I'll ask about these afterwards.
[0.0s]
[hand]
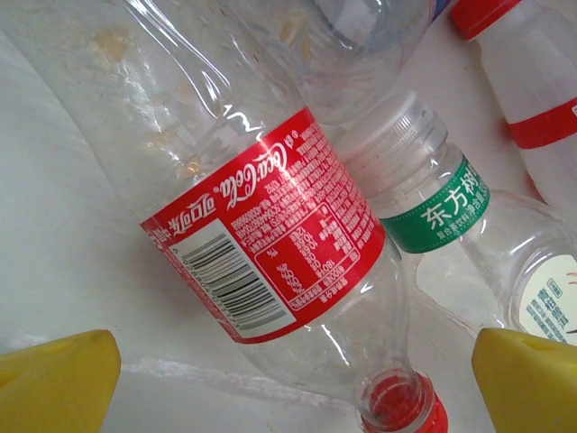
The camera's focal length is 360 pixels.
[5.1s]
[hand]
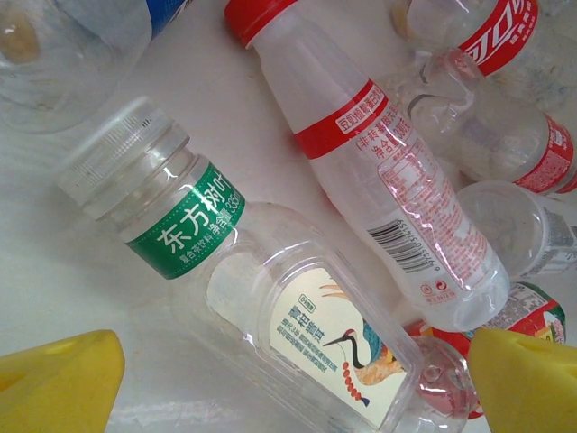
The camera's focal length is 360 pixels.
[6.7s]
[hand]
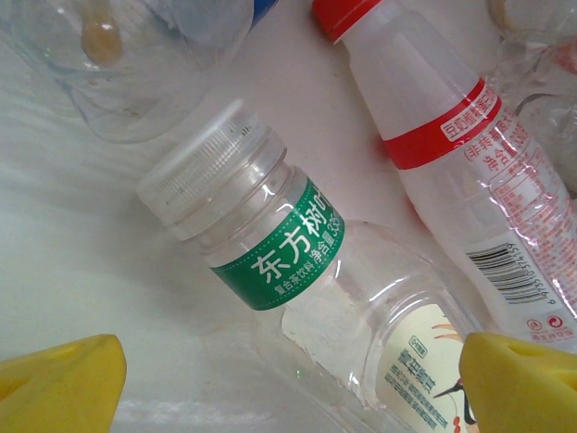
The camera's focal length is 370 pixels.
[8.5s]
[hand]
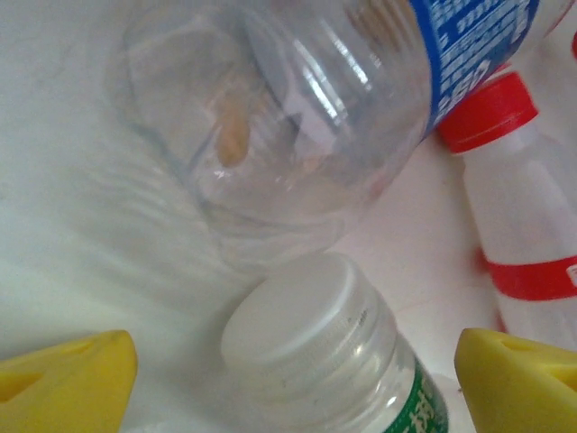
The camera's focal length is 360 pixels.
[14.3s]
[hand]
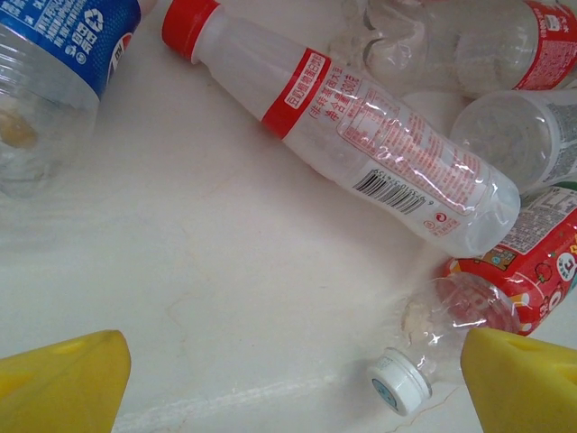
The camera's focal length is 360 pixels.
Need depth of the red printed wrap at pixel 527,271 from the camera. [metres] 0.203 m.
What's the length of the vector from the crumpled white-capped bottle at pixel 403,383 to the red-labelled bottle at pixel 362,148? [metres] 0.120 m.
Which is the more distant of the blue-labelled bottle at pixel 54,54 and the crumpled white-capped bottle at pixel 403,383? The crumpled white-capped bottle.
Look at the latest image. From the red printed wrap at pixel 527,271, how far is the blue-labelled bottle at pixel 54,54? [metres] 0.246 m.
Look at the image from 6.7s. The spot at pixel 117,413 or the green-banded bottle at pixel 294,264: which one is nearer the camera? The green-banded bottle at pixel 294,264.
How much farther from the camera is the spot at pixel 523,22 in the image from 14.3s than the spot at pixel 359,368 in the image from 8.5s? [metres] 0.136 m.
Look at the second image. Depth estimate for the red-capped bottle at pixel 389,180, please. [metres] 0.160 m.
